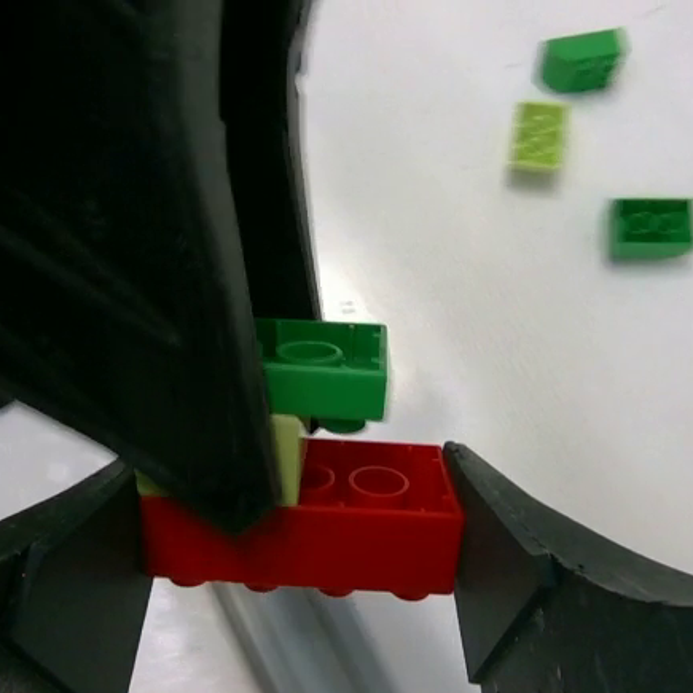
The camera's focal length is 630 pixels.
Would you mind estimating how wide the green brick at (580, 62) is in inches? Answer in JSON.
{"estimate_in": 1.3}
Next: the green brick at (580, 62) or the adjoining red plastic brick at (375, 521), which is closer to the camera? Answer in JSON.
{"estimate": "adjoining red plastic brick"}
